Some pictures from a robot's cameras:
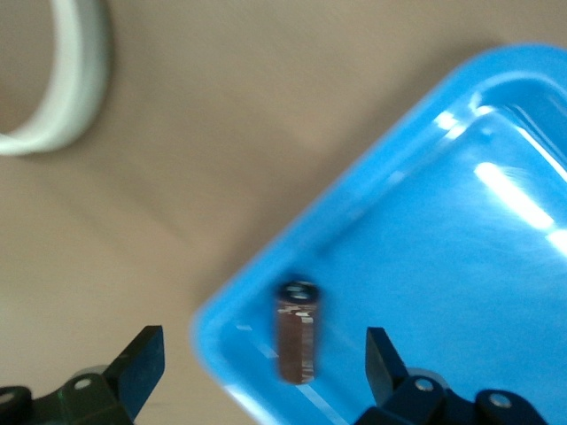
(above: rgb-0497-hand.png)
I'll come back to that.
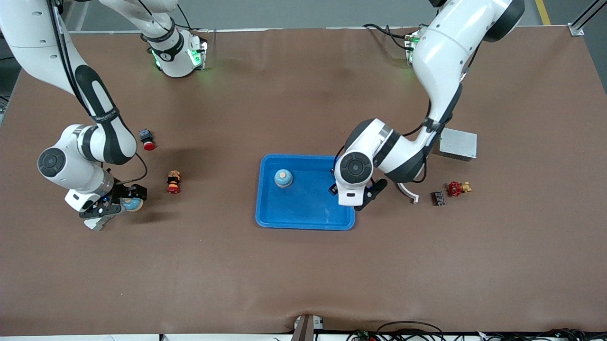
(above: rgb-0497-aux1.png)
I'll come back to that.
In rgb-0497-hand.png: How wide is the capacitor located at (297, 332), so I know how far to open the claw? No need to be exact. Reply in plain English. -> 23mm
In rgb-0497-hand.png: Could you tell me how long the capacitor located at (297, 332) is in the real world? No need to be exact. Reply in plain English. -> That's around 63mm.
